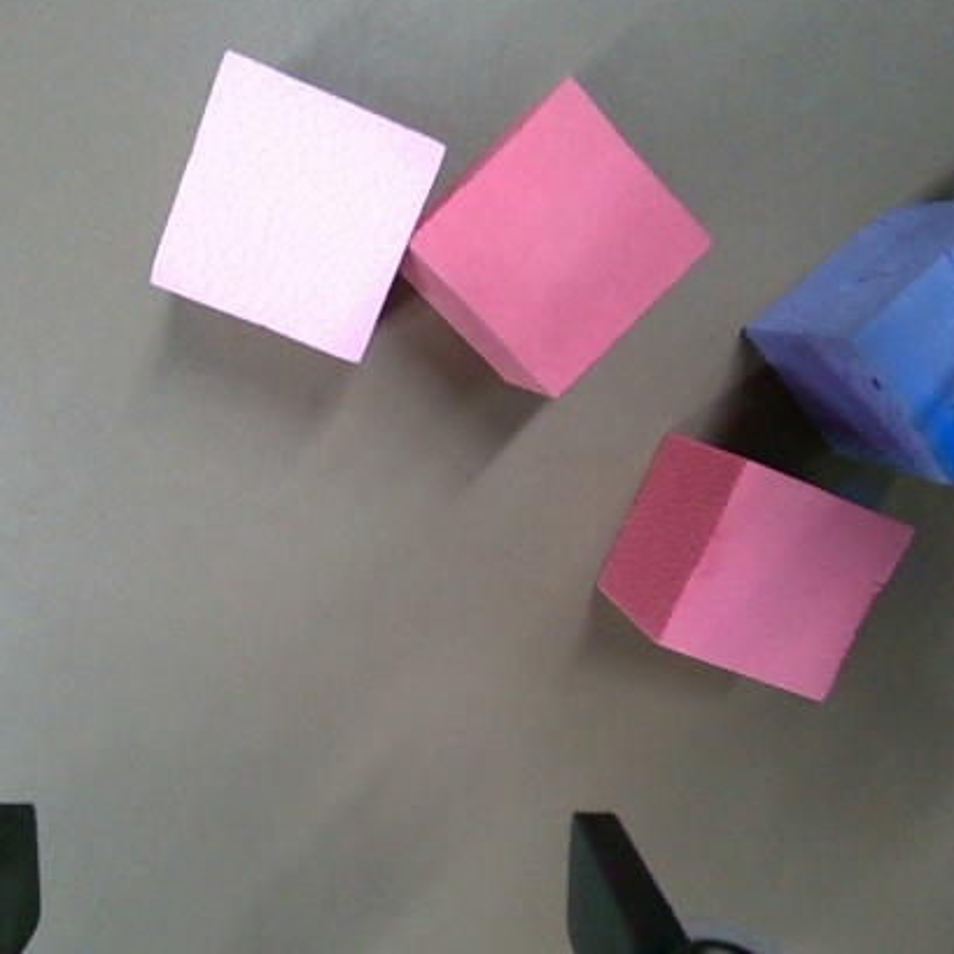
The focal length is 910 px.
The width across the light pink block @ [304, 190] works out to 5.8 centimeters.
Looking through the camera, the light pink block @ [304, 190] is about 22.7 centimeters away.
